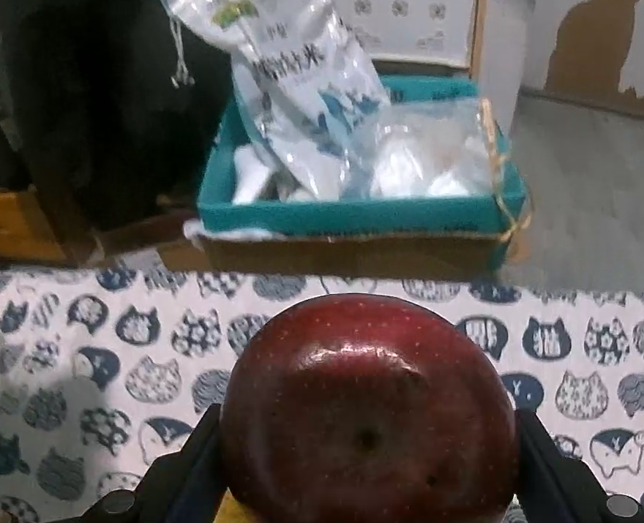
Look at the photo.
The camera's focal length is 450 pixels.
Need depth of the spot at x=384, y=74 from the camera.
About 655 millimeters.

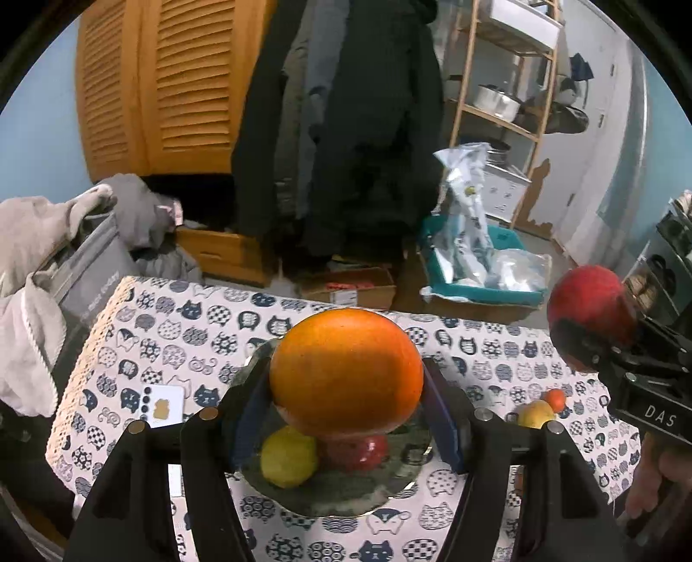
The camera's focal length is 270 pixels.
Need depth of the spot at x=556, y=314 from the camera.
About 124 millimeters.

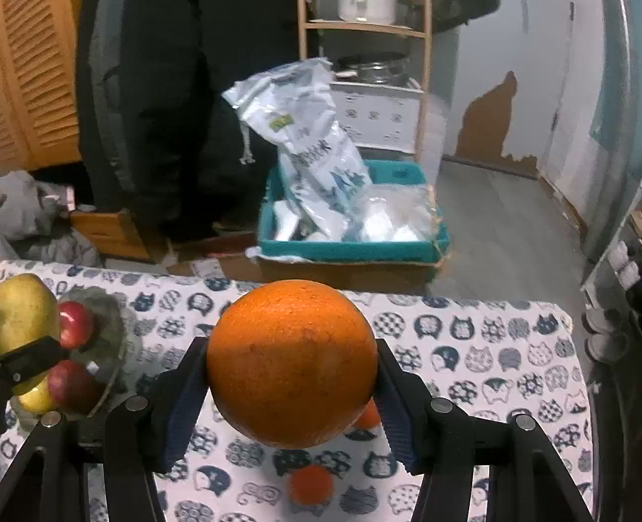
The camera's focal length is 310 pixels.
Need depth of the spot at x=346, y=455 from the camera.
About 284 millimeters.

